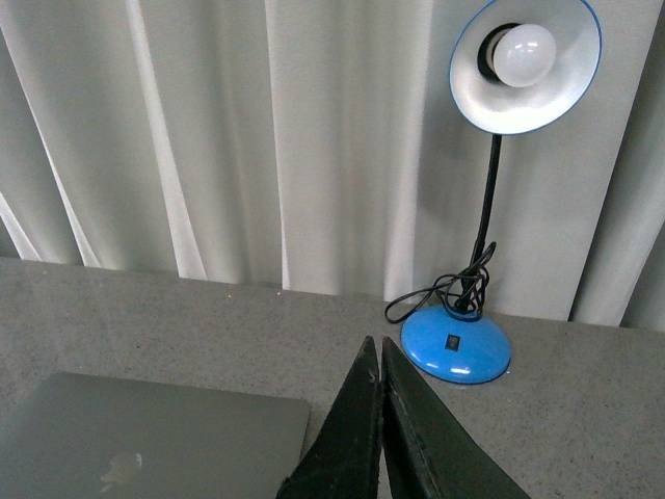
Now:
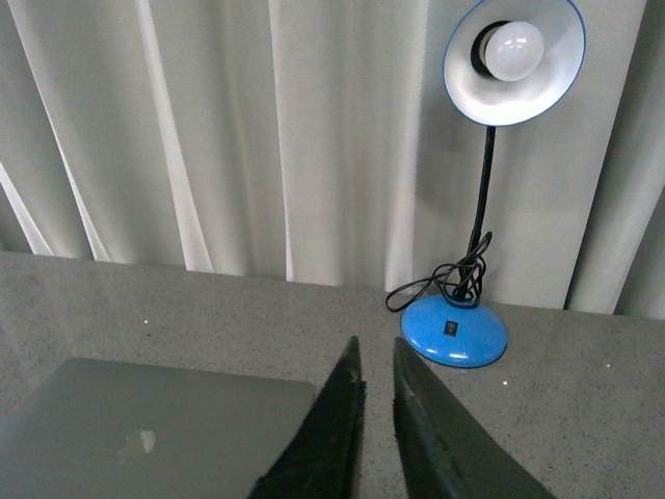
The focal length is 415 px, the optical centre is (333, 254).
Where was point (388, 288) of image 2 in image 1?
[387, 298]
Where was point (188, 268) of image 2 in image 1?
[181, 275]
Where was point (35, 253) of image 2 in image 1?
[23, 258]
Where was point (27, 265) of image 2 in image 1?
[14, 271]
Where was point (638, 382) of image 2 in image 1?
[647, 400]
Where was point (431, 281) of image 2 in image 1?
[432, 291]
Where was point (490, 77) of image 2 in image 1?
[498, 82]
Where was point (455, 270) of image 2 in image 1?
[457, 281]
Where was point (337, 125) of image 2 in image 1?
[335, 129]
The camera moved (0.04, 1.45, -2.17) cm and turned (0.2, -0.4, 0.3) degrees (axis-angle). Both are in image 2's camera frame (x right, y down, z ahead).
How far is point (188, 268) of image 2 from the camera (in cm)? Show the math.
Same point in image 1: (181, 275)
Lens distortion: small
Without the rotation = (181, 275) rotated by (-0.2, 0.4, -0.3) degrees = (184, 277)
Parallax in y = 277 - 268 = 9 px, too small to triangulate
Depth by eye ~ 70.3 cm
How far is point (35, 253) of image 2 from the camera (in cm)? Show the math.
Same point in image 1: (23, 258)
Lens distortion: small
Without the rotation = (23, 258) rotated by (-0.2, 0.4, -0.3) degrees = (28, 261)
Parallax in y = 261 - 253 = 8 px, too small to triangulate
Depth by eye ~ 75.2 cm
